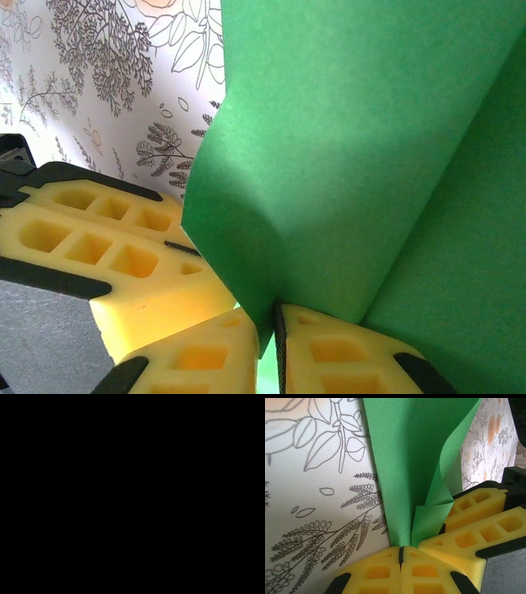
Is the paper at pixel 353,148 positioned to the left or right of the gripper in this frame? right
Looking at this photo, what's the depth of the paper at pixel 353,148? 6.3 centimeters
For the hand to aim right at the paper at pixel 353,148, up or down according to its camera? up
